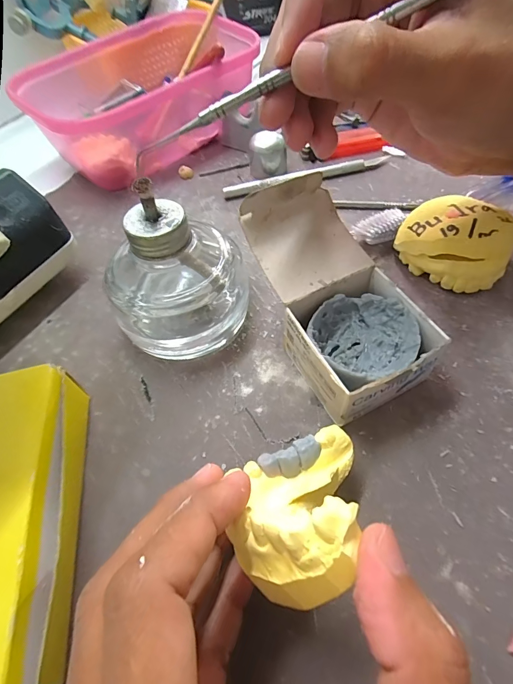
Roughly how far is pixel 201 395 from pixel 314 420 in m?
0.059

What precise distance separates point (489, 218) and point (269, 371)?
14.8cm

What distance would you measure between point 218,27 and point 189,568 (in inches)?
16.67

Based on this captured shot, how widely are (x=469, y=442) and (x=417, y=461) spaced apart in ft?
0.087

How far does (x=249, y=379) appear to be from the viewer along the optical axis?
0.190 m

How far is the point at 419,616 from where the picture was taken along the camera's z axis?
7.9 cm

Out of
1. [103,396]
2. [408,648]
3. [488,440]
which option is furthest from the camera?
[103,396]

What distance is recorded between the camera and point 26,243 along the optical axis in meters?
0.206

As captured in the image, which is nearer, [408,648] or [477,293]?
[408,648]

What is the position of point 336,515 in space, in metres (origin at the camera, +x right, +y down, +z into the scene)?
(0.021, 0.045, 0.092)

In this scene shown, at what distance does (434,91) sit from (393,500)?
15.6 cm

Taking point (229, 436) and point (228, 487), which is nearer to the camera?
point (228, 487)

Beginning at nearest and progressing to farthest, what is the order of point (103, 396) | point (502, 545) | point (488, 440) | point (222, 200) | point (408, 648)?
point (408, 648) < point (502, 545) < point (488, 440) < point (103, 396) < point (222, 200)

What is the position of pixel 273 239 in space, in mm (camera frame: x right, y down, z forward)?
(9, -52, 183)

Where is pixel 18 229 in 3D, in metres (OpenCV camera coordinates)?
(-0.131, -0.062, 0.200)

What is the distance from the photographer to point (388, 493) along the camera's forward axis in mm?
154

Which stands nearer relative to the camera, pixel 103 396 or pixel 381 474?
pixel 381 474

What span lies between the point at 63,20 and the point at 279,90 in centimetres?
37.8

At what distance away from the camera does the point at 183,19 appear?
0.336 meters

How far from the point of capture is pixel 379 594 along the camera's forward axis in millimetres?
82

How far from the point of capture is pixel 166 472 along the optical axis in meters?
0.166

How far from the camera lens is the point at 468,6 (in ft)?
0.401

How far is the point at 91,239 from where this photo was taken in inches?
10.55
